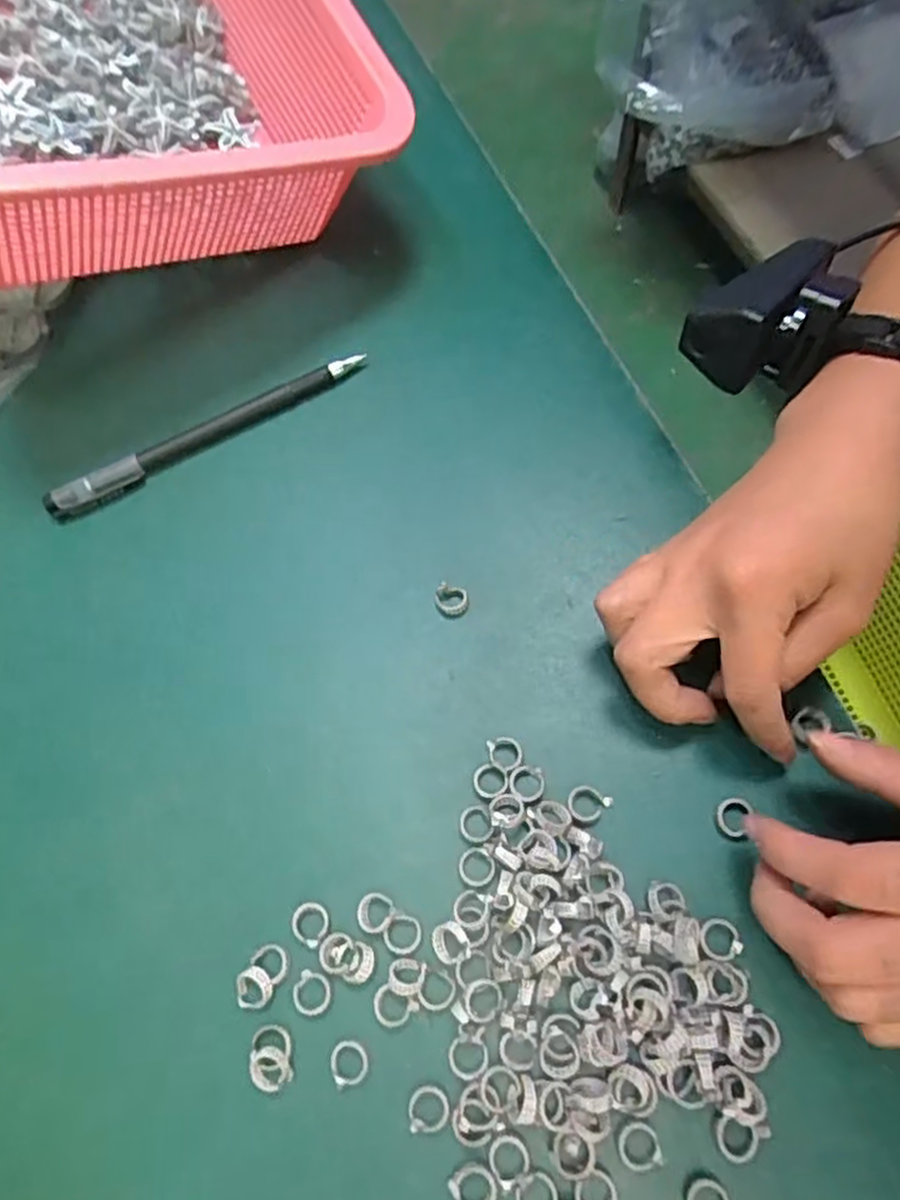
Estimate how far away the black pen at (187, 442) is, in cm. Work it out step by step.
Opposite edges: (46, 512), (367, 362)
Physical size across the line of sight ~ 16.0 cm
Size in the image = sqrt((367 - 46)**2 + (512 - 362)**2) = 354 px
Focal length ~ 740 px
Depth = focal length * physical size / size in the image = 740 * 16.0 / 354 = 33.4 cm
